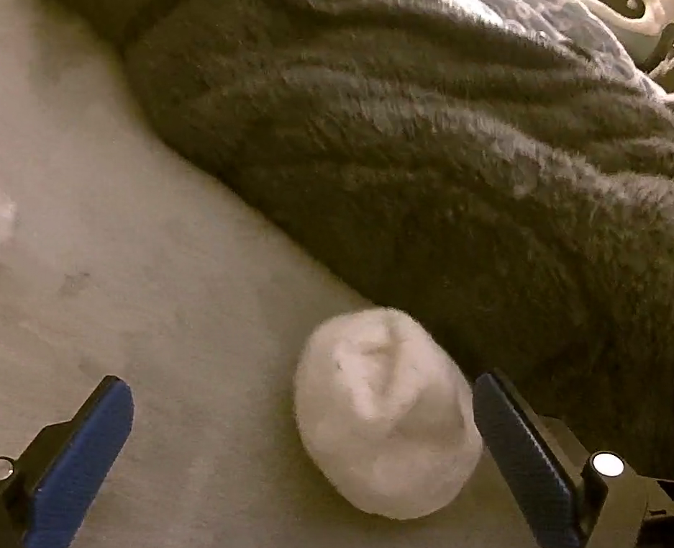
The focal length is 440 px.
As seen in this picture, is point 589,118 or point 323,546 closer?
point 323,546

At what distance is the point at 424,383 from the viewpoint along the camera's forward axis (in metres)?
0.115

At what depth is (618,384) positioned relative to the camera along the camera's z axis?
12.4 cm

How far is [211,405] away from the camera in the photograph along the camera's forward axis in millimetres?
134

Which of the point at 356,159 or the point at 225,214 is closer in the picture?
the point at 356,159

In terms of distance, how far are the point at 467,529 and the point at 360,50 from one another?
0.231 metres

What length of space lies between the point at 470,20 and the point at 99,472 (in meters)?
0.293

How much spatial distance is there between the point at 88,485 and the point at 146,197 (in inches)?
5.03

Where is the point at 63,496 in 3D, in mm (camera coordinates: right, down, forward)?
(-53, 45, 67)

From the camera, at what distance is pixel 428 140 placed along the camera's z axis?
0.154 metres

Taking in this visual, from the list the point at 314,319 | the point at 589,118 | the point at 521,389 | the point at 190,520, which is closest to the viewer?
the point at 190,520

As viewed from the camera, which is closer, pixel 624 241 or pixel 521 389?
pixel 624 241

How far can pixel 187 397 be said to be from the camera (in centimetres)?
13.2

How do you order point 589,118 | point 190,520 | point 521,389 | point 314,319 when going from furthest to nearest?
point 589,118, point 314,319, point 521,389, point 190,520

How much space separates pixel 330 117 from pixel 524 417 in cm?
12.9

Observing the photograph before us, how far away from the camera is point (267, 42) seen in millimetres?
200

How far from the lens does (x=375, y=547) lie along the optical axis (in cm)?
12.1

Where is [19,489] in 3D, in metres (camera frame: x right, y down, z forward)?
(-0.058, 0.042, 0.060)

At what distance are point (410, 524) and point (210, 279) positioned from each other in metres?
0.113

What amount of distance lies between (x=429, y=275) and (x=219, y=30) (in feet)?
0.502

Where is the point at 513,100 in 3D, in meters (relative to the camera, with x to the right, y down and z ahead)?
(0.108, -0.102, 0.237)

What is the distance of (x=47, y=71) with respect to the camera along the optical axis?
20.5cm

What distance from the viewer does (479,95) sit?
0.233m
